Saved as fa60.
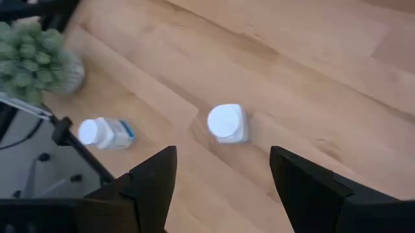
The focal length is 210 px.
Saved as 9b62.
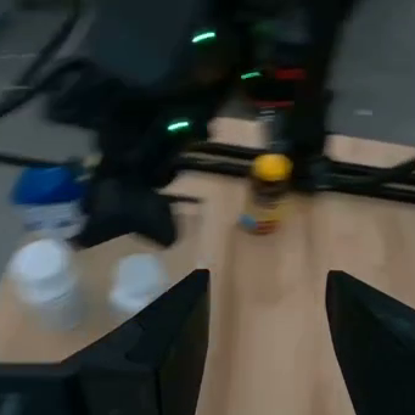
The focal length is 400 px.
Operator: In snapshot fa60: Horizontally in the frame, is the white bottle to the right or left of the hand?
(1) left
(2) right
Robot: (1)
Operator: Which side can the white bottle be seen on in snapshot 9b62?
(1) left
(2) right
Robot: (1)
